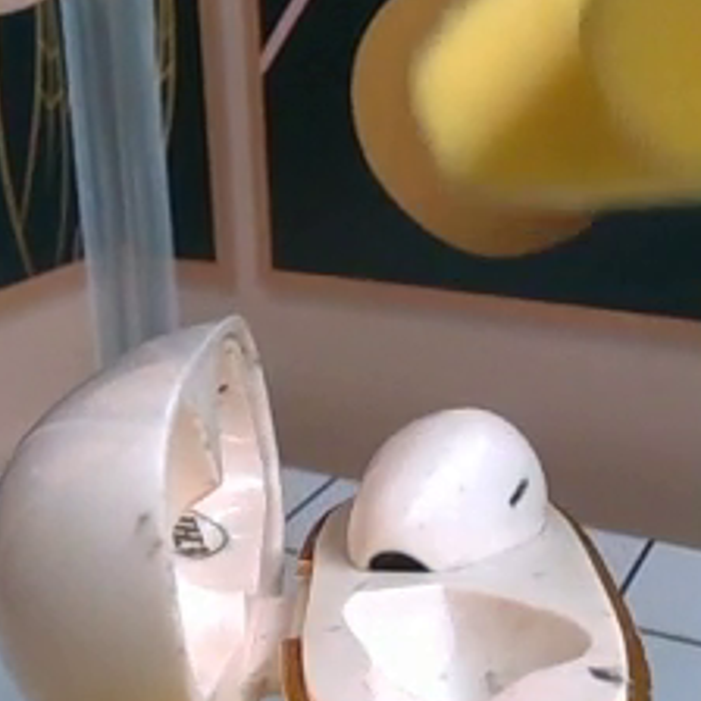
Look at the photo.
Query: From the camera's view, which of right or left makes the statement 'the lid at (133,542) lies to the ___ of the earbud at (452,492)' untrue?
Result: right
Query: To make the lid at (133,542) bump the earbud at (452,492) by a sideways shove, should the shove go leftward or rightward, as the camera sees it?
Result: rightward
